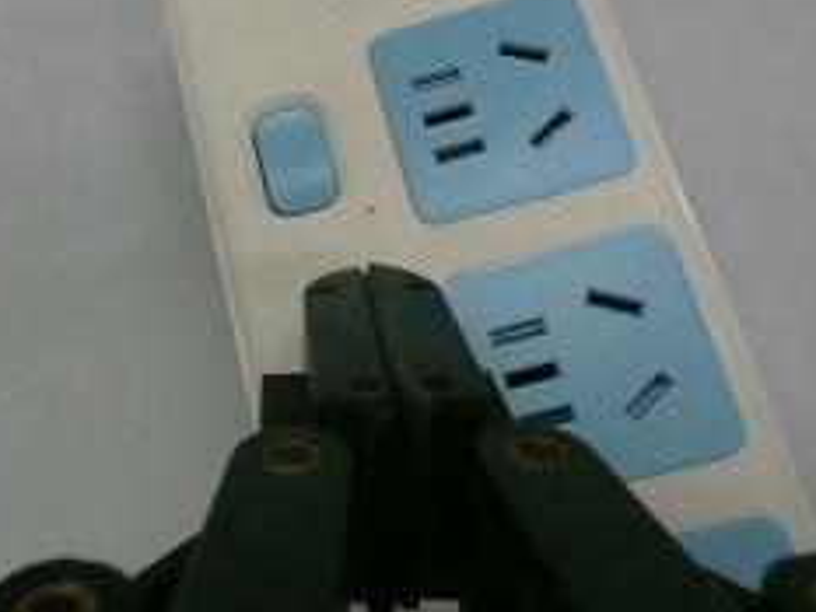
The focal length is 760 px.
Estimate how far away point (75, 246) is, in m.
0.153
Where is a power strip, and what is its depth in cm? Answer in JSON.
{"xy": [425, 131], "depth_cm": 11.8}
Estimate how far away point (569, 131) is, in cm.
11.4
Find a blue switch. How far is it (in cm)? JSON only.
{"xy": [292, 148], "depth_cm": 12.1}
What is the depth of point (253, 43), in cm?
12.6
